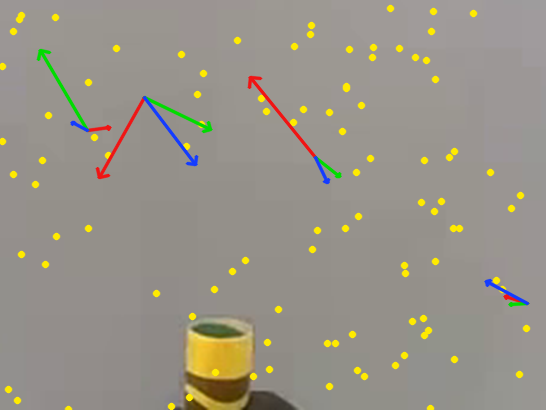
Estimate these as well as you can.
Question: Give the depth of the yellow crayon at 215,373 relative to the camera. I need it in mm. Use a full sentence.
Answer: Measured from the camera, the yellow crayon at 215,373 is 95 millimeters away.

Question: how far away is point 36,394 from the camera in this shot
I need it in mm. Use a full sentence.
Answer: Point 36,394 lies at roughly 132 millimeters from the camera.

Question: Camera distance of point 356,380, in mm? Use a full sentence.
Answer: The range from the camera to point 356,380 is 144 millimeters.

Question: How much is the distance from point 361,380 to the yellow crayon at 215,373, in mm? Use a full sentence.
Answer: As the crow flies, point 361,380 to the yellow crayon at 215,373 is 55 millimeters.

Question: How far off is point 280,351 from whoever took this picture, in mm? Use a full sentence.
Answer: Point 280,351 is at a depth of 141 millimeters.

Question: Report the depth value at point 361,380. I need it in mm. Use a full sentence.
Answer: The camera's distance to point 361,380 comes out to 144 millimeters.

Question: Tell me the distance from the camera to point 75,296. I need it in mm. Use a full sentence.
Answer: From where the picture was taken, point 75,296 is about 134 millimeters away.

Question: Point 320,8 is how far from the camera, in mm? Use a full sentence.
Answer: The estimated depth of point 320,8 from the camera is 142 millimeters.

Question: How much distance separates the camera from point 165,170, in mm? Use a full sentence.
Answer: The distance from the camera to point 165,170 is 137 millimeters.

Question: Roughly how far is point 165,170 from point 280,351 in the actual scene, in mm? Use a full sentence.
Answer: The vector from point 165,170 to point 280,351 has a length of 39 millimeters.

